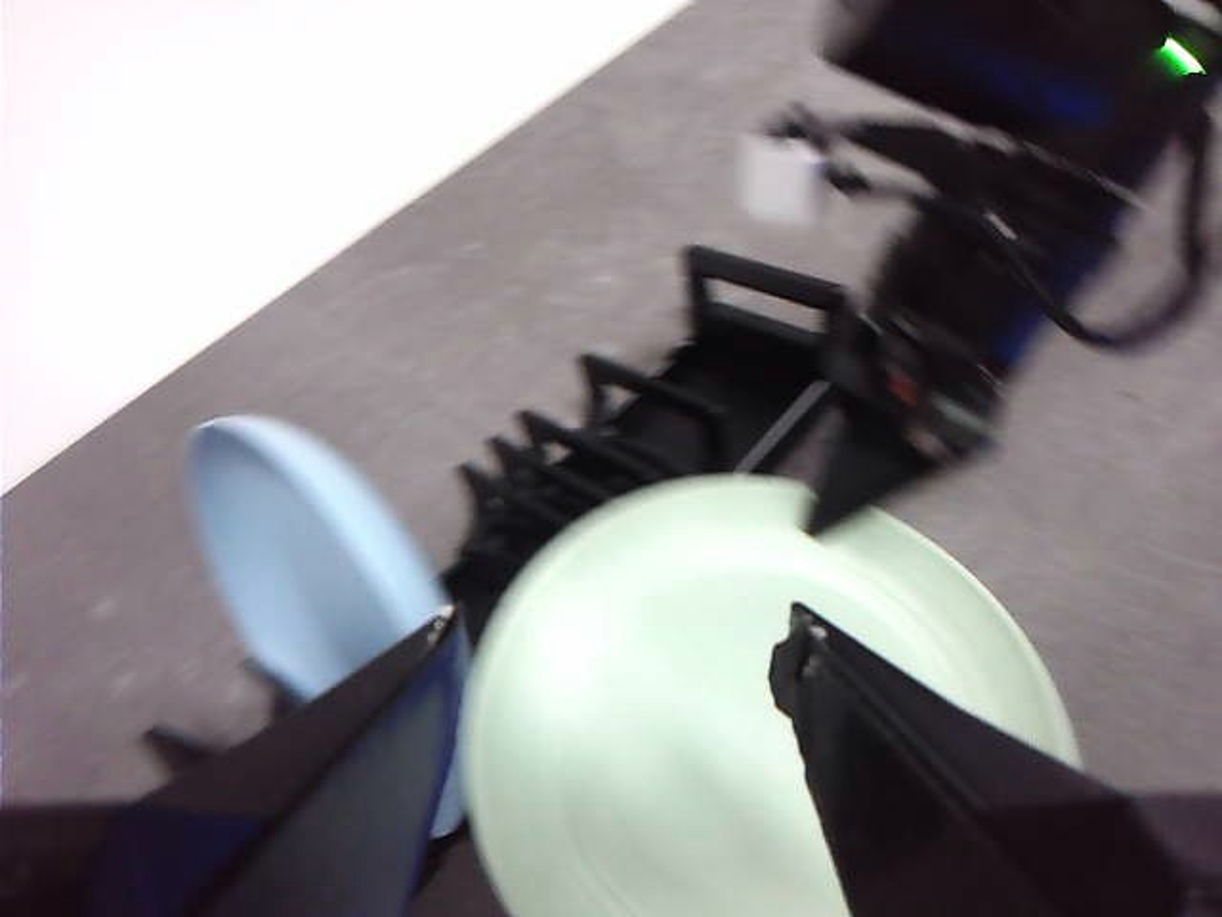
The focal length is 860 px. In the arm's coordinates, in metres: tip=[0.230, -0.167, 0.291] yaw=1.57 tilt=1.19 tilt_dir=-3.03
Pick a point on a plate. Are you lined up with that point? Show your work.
Plate: pixel (634, 784)
Where the gripper would land if it went straight down: below the picture
Error right in the picture ≈ -0.041 m
Error up in the picture ≈ 0.061 m
Picture right, in the arm's axes = (cos(yaw), sin(yaw)) = (cos(1.57), sin(1.57)) = (0.001, 1.000)
Picture up, in the arm's axes = (-sin(yaw), cos(yaw)) = (-1.000, 0.001)
Move = error right × picture right + error up × picture up = -0.041 × (0.001, 1.000) + 0.061 × (-1.000, 0.001) = (-0.061, -0.041) m
New position = tip + move = (0.230, -0.167) + (-0.061, -0.041) = (0.169, -0.208) m
Distance to move = √((-0.061)² + (-0.041)²) = 0.073 m
Lined up (within 0.02 m)? 0.073 ≥ 0.02, so no
